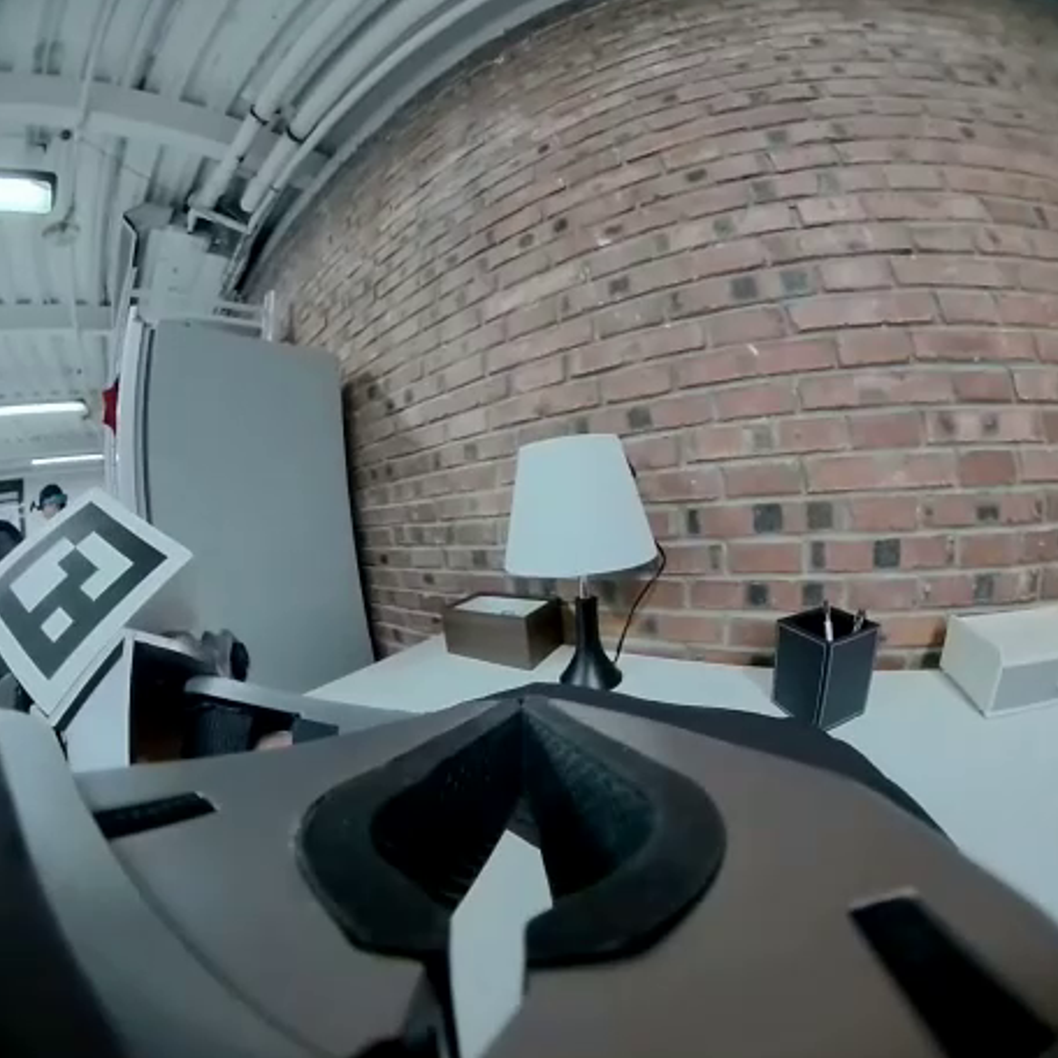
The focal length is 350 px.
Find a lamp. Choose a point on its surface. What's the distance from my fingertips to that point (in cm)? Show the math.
Where the fingertips would meet: at (500, 691), depth ≈ 10.7 cm
Lamp: at (578, 520), depth ≈ 42.2 cm
Ahead = object depth - fingertip depth = 42.2 - 10.7 = 31.5 cm
Right of the fingertips ≈ 7.6 cm
Down from the fingertips ≈ -6.0 cm
Distance = √(ahead² + right² + down²) = √(31.5² + 7.6² + (-6.0)²) = 33.0 cm
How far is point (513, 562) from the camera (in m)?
0.47
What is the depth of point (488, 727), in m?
0.09
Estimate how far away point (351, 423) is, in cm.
100.8
